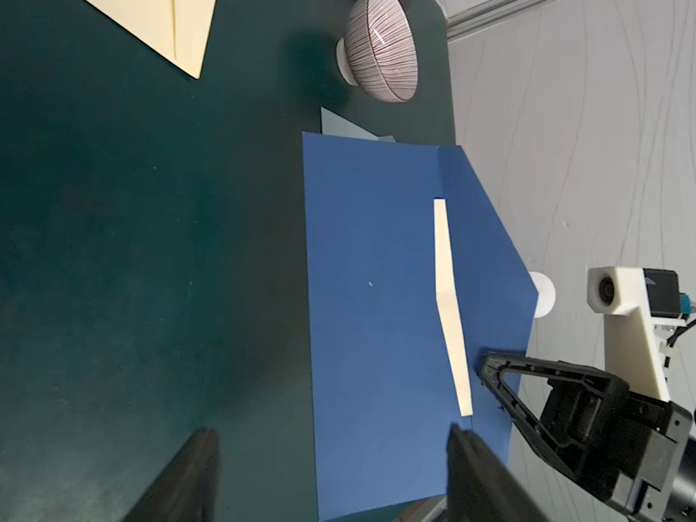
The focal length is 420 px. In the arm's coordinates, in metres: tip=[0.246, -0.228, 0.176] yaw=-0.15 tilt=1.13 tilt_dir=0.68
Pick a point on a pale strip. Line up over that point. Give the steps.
Pale strip: at (450, 303)
Spot straight below the gripper: (33, 397)
Error right in the picture ≈ 0.197 m
Error up in the picture ≈ 0.045 m
Picture right, in the arm's axes = (cos(yaw), sin(yaw)) = (cos(-0.15), sin(-0.15)) = (0.989, -0.149)
Picture up, in the arm's axes = (-sin(yaw), cos(yaw)) = (0.149, 0.989)
Move = error right · picture right + error up · picture up = 0.197 · (0.989, -0.149) + 0.045 · (0.149, 0.989) = (0.202, 0.015) m
Goal = tip + move = (0.246, -0.228) + (0.202, 0.015) = (0.448, -0.213) m
Length of the move = √(0.202² + 0.015²) = 0.203 m
Already lined up (within 0.02 m)? 0.203 ≥ 0.02, so no
